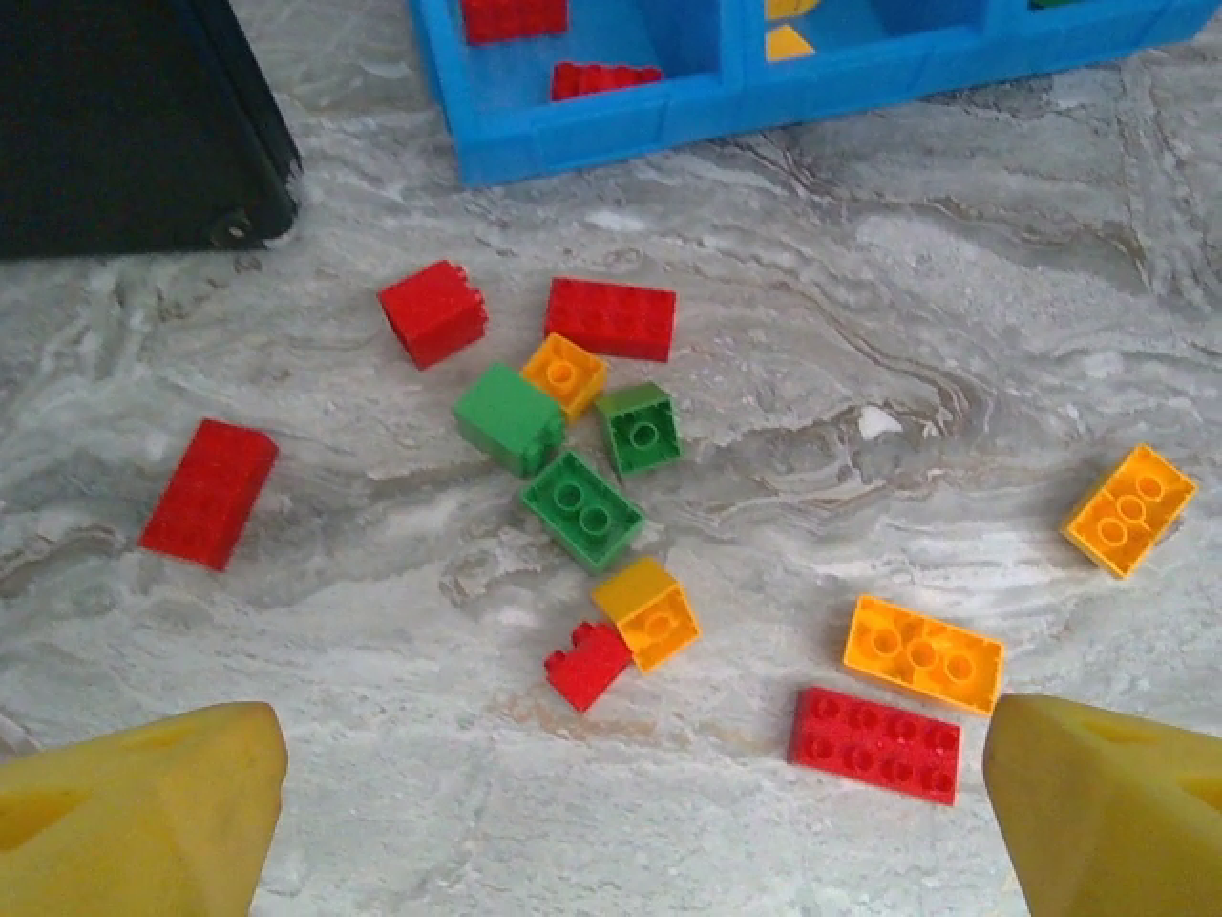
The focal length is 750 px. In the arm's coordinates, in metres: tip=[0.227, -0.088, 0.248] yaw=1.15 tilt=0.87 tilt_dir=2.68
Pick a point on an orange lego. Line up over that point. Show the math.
Orange lego: at (940, 660)
Going straight down, the gripper lands at: (604, 777)
Offset right in the picture ≈ 0.142 m
Offset up in the picture ≈ 0.045 m
Picture right, in the arm's axes = (cos(yaw), sin(yaw)) = (cos(1.15), sin(1.15)) = (0.408, 0.913)
Picture up, in the arm's axes = (-sin(yaw), cos(yaw)) = (-0.913, 0.408)
Move = offset right × picture right + offset up × picture up = 0.142 × (0.408, 0.913) + 0.045 × (-0.913, 0.408) = (0.017, 0.148) m
New position = tip + move = (0.227, -0.088) + (0.017, 0.148) = (0.244, 0.060) m
Distance to move = √(0.017² + 0.148²) = 0.149 m
Lined up to begin with (within 0.02 m)? 0.149 ≥ 0.02, so no
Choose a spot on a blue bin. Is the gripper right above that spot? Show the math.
Blue bin: at (884, 52)
Going straight down, the gripper lands at: (604, 777)
Offset right in the picture ≈ 0.148 m
Offset up in the picture ≈ 0.358 m
Picture right, in the arm's axes = (cos(yaw), sin(yaw)) = (cos(1.15), sin(1.15)) = (0.408, 0.913)
Picture up, in the arm's axes = (-sin(yaw), cos(yaw)) = (-0.913, 0.408)
Move = offset right × picture right + offset up × picture up = 0.148 × (0.408, 0.913) + 0.358 × (-0.913, 0.408) = (-0.266, 0.281) m
New position = tip + move = (0.227, -0.088) + (-0.266, 0.281) = (-0.039, 0.193) m
Distance to move = √((-0.266)² + 0.281²) = 0.387 m
Lined up (within 0.02 m)? 0.387 ≥ 0.02, so no
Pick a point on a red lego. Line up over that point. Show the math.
Red lego: at (197, 524)
Going straight down, the gripper lands at: (604, 777)
Offset right in the picture ≈ -0.179 m
Offset up in the picture ≈ 0.101 m
Picture right, in the arm's axes = (cos(yaw), sin(yaw)) = (cos(1.15), sin(1.15)) = (0.408, 0.913)
Picture up, in the arm's axes = (-sin(yaw), cos(yaw)) = (-0.913, 0.408)
Move = offset right × picture right + offset up × picture up = -0.179 × (0.408, 0.913) + 0.101 × (-0.913, 0.408) = (-0.165, -0.122) m
New position = tip + move = (0.227, -0.088) + (-0.165, -0.122) = (0.062, -0.210) m
Distance to move = √((-0.165)² + (-0.122)²) = 0.205 m
Lined up to begin with (within 0.02 m)? 0.205 ≥ 0.02, so no
